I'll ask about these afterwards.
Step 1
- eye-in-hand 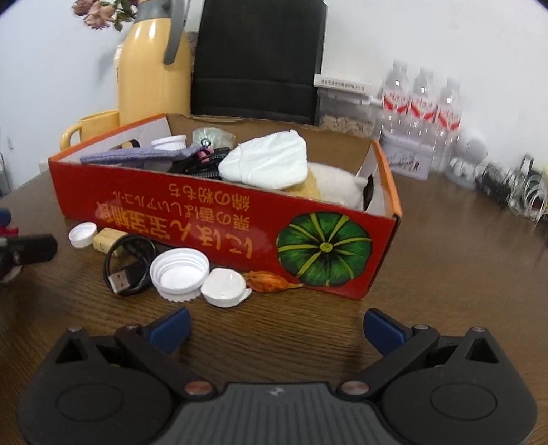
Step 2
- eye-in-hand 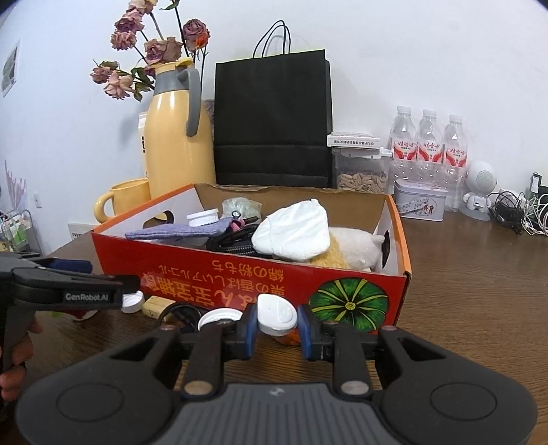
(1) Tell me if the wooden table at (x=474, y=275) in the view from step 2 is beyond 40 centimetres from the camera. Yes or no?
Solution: No.
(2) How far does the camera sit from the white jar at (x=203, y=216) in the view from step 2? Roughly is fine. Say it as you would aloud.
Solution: Thirty-one centimetres.
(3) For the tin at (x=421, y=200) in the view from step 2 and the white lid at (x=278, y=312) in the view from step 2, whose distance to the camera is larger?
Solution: The tin.
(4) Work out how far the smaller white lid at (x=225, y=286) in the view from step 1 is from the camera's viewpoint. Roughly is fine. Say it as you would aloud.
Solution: Sixteen centimetres.
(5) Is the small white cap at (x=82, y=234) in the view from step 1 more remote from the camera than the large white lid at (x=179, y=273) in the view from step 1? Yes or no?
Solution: Yes.
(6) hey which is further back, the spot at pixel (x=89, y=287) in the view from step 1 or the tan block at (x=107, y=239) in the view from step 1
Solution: The tan block at (x=107, y=239) in the view from step 1.
